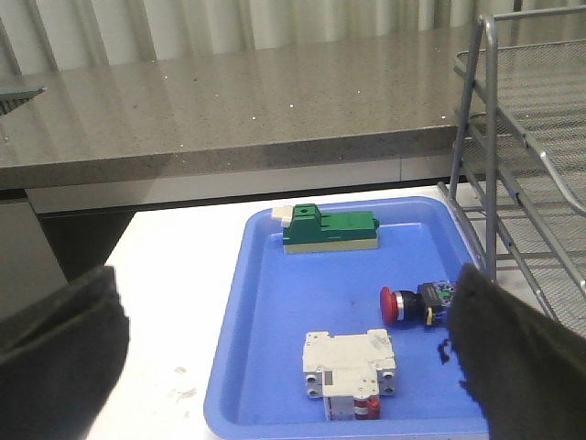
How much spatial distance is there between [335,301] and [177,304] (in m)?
0.178

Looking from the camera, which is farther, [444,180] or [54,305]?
[444,180]

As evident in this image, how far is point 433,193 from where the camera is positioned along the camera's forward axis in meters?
0.640

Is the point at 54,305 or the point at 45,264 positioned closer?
the point at 54,305

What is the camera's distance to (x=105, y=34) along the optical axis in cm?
115.6

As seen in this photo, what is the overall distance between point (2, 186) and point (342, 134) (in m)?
0.521

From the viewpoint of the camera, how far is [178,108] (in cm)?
82.3

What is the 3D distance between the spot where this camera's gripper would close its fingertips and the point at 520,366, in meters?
0.054

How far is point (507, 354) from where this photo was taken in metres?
0.086

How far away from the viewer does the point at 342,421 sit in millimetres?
356

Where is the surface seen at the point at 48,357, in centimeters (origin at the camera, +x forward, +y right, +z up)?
(7.4, -4.0, -2.5)

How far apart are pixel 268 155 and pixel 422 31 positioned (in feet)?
2.188

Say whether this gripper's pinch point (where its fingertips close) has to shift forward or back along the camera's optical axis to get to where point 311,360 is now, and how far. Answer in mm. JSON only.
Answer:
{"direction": "forward", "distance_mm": 259}

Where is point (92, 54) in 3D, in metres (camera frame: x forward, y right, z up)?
(1.213, -0.534, 0.391)

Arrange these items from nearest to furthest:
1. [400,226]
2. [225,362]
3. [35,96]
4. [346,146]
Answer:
[225,362] < [400,226] < [346,146] < [35,96]

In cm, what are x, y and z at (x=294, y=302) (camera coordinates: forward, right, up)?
(49.0, 0.1, -10.9)

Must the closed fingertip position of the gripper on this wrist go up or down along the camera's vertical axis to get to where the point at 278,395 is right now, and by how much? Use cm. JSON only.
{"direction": "down", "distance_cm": 13.4}

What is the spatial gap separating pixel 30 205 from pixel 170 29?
622 millimetres

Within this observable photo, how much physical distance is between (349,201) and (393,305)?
9.60 inches

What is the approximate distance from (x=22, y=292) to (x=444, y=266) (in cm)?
71.2

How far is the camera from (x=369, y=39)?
43.44 inches

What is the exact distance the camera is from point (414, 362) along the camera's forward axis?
404 mm

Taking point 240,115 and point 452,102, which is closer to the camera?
point 452,102

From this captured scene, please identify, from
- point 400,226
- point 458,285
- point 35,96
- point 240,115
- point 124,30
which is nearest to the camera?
point 458,285

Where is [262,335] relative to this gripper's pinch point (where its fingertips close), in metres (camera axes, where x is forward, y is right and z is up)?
(0.337, -0.031, -0.101)

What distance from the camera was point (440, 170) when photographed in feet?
2.166

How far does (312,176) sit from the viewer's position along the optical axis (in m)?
0.672
